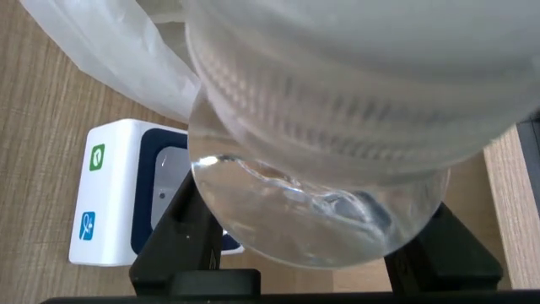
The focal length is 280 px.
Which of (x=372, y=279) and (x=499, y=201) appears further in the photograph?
(x=372, y=279)

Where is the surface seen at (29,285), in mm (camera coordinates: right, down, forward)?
(-162, 95, 184)

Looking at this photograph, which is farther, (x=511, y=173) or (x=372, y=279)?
(x=372, y=279)

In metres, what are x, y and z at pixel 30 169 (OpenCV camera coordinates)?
(-0.169, 0.015, 0.194)

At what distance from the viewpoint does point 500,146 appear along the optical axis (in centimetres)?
23.1

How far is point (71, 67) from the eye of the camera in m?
0.221

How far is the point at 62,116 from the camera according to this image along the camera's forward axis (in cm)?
21.3

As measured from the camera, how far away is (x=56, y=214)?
20.1cm

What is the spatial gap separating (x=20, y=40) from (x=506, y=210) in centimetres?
40.9

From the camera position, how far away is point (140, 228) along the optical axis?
7.63 inches

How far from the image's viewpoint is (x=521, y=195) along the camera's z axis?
0.713ft

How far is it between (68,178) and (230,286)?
0.208 metres

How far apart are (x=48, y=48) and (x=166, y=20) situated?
0.123 meters

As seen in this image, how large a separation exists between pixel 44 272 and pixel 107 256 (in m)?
0.055

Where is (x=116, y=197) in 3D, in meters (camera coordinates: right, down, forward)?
(-0.104, 0.034, 0.189)

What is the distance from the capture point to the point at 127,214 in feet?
0.623

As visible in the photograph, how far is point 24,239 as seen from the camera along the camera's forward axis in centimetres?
18.6

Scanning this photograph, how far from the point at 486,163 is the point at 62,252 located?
1.180 feet

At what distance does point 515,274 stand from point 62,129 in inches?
14.90

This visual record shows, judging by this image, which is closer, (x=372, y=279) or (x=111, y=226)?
(x=111, y=226)

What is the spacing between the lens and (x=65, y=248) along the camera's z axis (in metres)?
0.201
